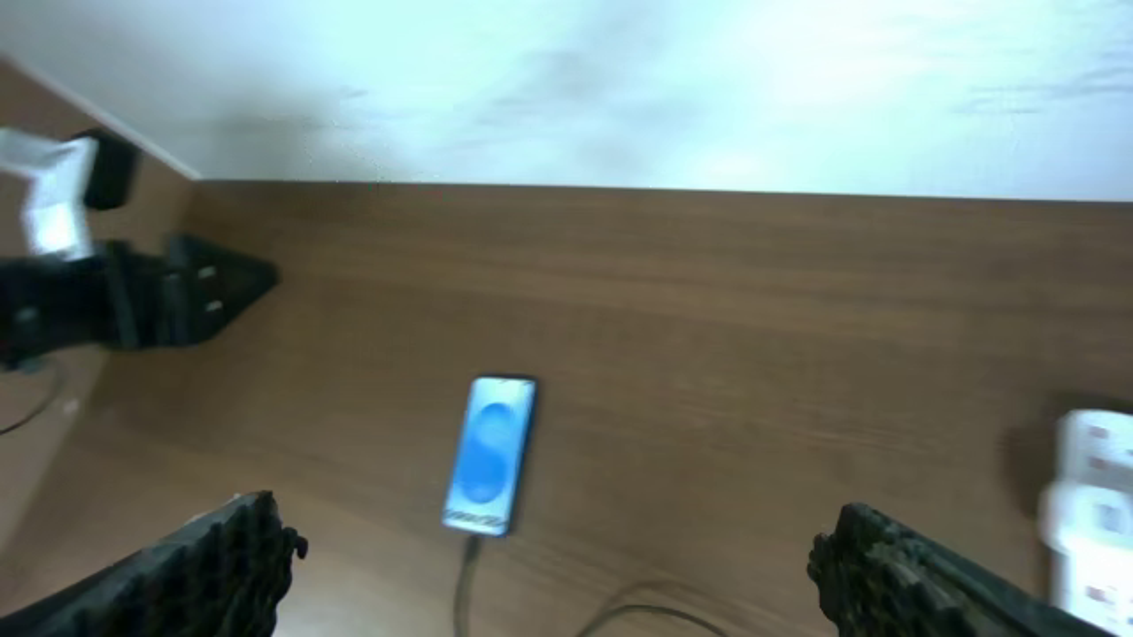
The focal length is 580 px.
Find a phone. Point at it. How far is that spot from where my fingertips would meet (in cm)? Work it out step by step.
Where the fingertips would meet: at (560, 527), depth ≈ 9.5 cm
Phone: at (501, 399), depth ≈ 60.7 cm
Forward = object depth - fingertip depth = 60.7 - 9.5 = 51.2 cm
Right of the fingertips ≈ -6.3 cm
Down from the fingertips ≈ 5.2 cm
Total distance = √(forward² + right² + down²) = √(51.2² + (-6.3)² + 5.2²) = 51.8 cm
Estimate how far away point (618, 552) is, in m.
0.512
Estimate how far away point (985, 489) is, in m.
0.435
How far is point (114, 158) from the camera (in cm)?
34.6
